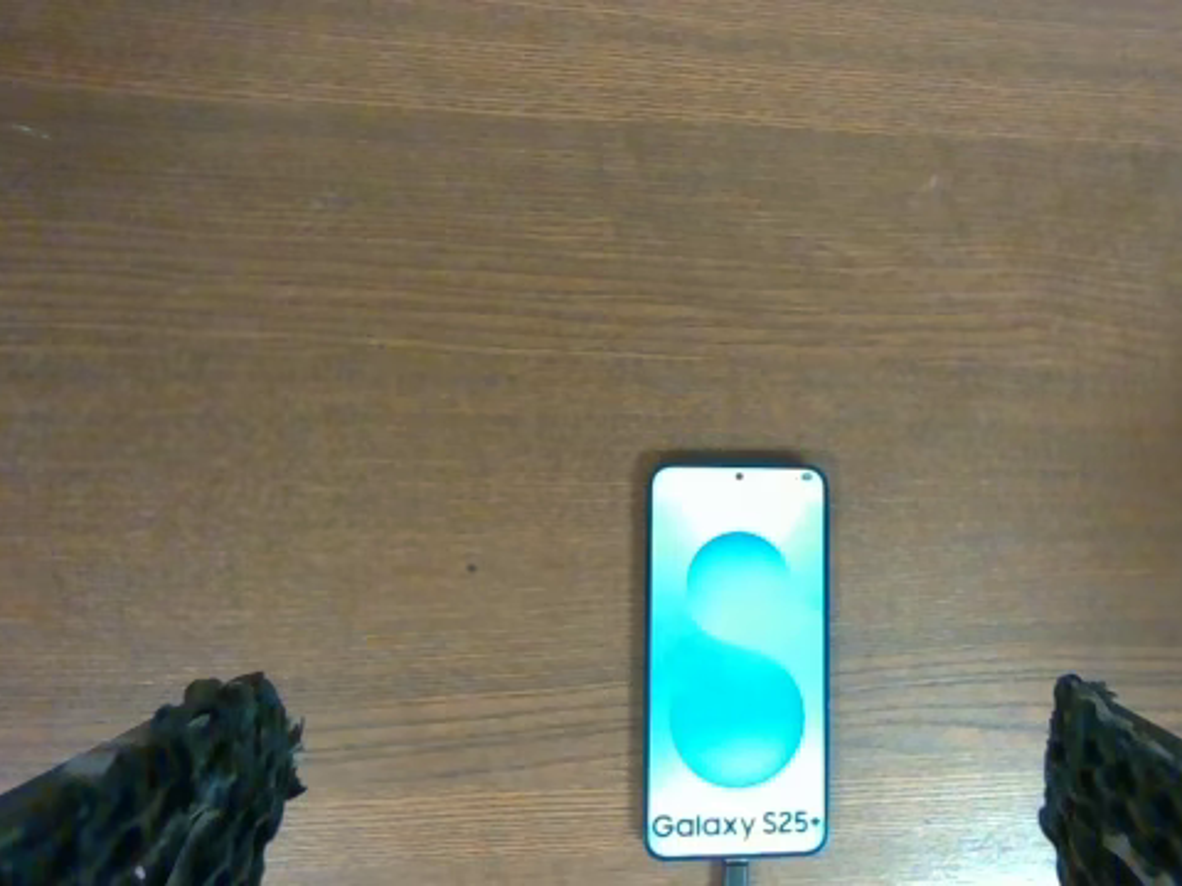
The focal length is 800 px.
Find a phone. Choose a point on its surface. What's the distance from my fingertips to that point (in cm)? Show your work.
Where the fingertips would meet: pixel (675, 727), depth: about 9.5 cm
Phone: pixel (739, 515), depth: about 33.1 cm
Ahead = object depth - fingertip depth = 33.1 - 9.5 = 23.6 cm
Right of the fingertips: about 2.4 cm
Down from the fingertips: about -0.5 cm
Straight-line distance = sqrt(ahead^2 + right^2 + down^2) = sqrt(23.6^2 + 2.4^2 + (-0.5)^2) = 23.7 cm
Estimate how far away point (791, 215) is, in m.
0.356
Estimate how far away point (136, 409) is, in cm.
31.4
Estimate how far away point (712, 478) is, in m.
0.331
